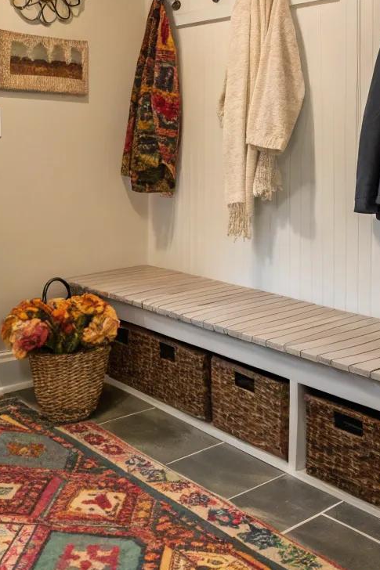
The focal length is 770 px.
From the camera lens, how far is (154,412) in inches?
124

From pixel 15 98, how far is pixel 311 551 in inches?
87.2

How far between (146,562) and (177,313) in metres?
1.07

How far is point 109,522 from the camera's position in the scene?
2.24m

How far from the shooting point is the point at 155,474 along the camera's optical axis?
2.56 metres

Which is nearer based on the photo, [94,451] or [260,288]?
[94,451]

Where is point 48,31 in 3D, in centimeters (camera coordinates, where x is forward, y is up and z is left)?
(336, 110, 61)

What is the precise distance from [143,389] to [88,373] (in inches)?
14.2

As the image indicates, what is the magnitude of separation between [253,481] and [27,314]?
43.2 inches

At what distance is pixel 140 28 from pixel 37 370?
173cm

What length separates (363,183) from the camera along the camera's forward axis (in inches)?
98.5

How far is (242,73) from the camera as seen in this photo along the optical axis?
300cm

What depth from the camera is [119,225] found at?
147 inches

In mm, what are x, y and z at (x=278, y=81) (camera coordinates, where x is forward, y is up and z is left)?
(2867, 761, -331)

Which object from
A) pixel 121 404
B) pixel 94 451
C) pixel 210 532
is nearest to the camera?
pixel 210 532

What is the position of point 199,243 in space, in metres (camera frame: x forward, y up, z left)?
(3.58, 0.19, -0.05)

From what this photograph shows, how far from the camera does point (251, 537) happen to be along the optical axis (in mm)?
2149

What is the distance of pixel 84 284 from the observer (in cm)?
343

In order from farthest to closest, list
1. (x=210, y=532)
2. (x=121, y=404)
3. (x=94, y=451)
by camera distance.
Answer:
1. (x=121, y=404)
2. (x=94, y=451)
3. (x=210, y=532)

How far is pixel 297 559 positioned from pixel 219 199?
5.87ft

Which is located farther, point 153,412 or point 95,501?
point 153,412

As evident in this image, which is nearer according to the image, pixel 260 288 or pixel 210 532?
pixel 210 532

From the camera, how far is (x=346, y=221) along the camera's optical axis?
286cm
